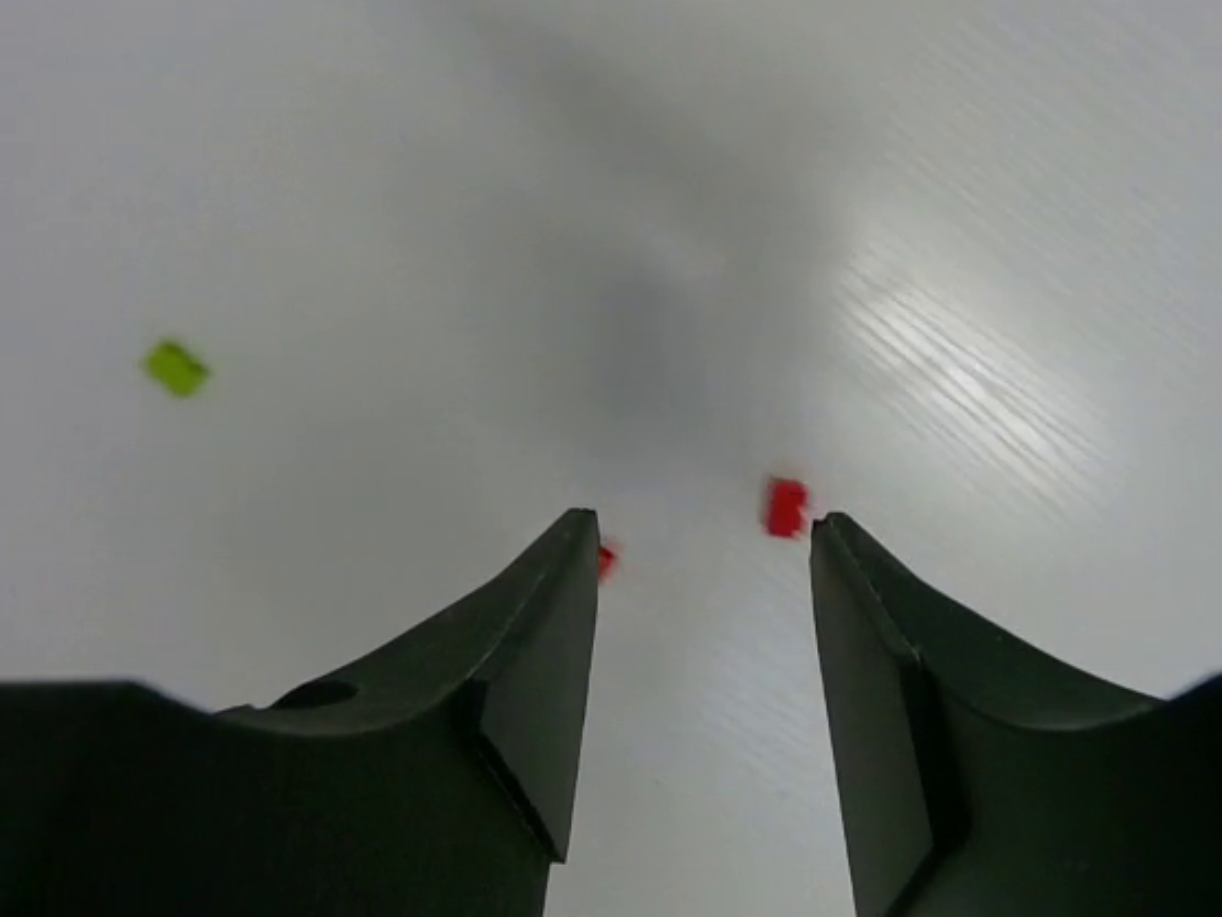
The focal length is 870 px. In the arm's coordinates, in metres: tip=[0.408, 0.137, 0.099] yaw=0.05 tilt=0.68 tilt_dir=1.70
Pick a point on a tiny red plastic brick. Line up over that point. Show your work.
Tiny red plastic brick: pixel (787, 498)
Spot straight below the gripper: (732, 403)
Error right in the image ≈ 0.017 m
Error up in the image ≈ -0.030 m
Image right, in the arm's axes = (cos(yaw), sin(yaw)) = (cos(0.05), sin(0.05)) = (0.999, 0.050)
Image up, in the arm's axes = (-sin(yaw), cos(yaw)) = (-0.050, 0.999)
Move = error right · image right + error up · image up = 0.017 · (0.999, 0.050) + (-0.030) · (-0.050, 0.999) = (0.018, -0.029) m
New position = tip + move = (0.408, 0.137) + (0.018, -0.029) = (0.426, 0.108) m
Length of the move = √(0.018² + (-0.029)²) = 0.034 m
Lined up before the move (within 0.02 m)? 0.034 ≥ 0.02, so no
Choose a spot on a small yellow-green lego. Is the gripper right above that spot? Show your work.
Small yellow-green lego: pixel (172, 366)
Spot straight below the gripper: (732, 403)
Error right in the image ≈ -0.176 m
Error up in the image ≈ 0.012 m
Image right, in the arm's axes = (cos(yaw), sin(yaw)) = (cos(0.05), sin(0.05)) = (0.999, 0.050)
Image up, in the arm's axes = (-sin(yaw), cos(yaw)) = (-0.050, 0.999)
Move = error right · image right + error up · image up = -0.176 · (0.999, 0.050) + 0.012 · (-0.050, 0.999) = (-0.176, 0.003) m
New position = tip + move = (0.408, 0.137) + (-0.176, 0.003) = (0.232, 0.140) m
Length of the move = √((-0.176)² + 0.003²) = 0.176 m
Lined up (within 0.02 m)? 0.176 ≥ 0.02, so no
